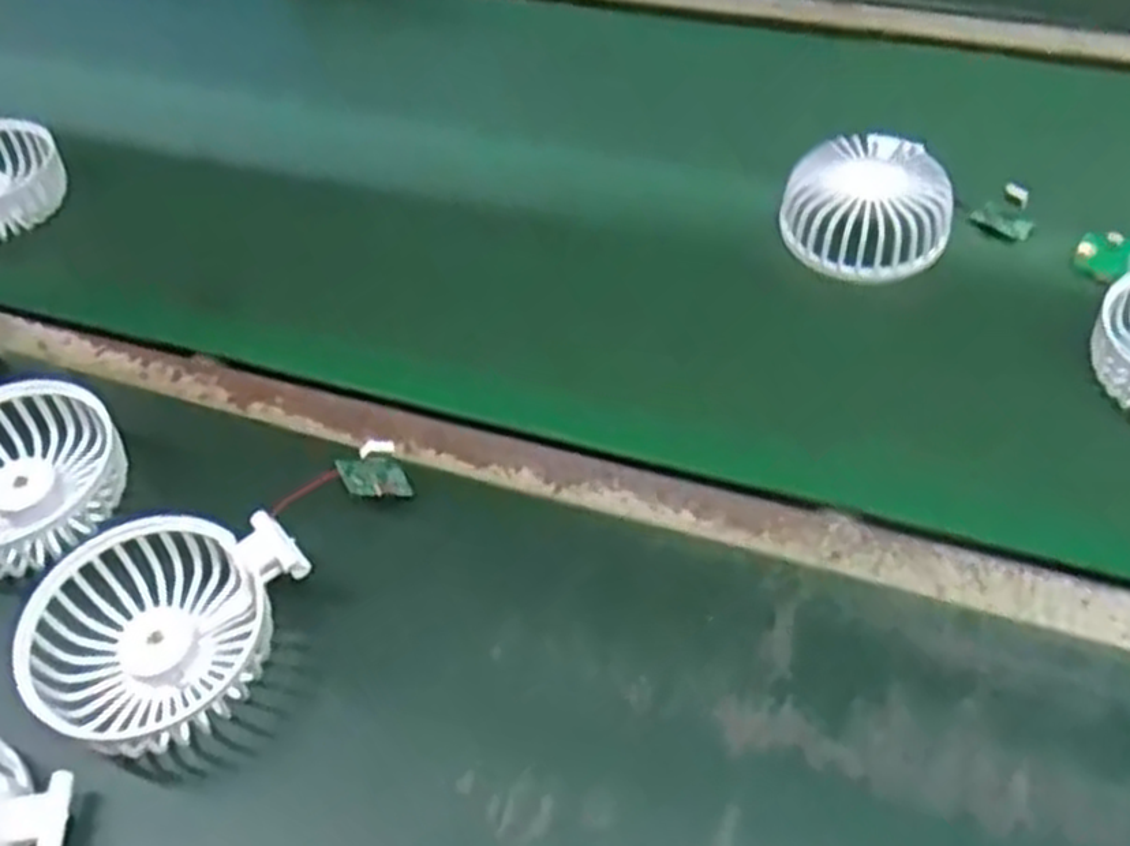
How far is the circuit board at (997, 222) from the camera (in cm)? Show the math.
Endpoints: (973, 209), (1029, 237)
True span ~ 3.4 cm
Span in the image = sqrt((1029 - 973)**2 + (237 - 209)**2) = 63 px
Focal length ~ 1030 px
Distance from the camera = focal length * true span / span in the image = 1030 * 3.4 / 63 = 55.6 cm
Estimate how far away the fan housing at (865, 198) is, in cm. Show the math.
Endpoints: (778, 209), (954, 209)
True span ~ 9.4 cm
Span in the image = 954 - 778 = 176 px
Distance from the camera = focal length * true span / span in the image = 1030 * 9.4 / 176 = 55.0 cm
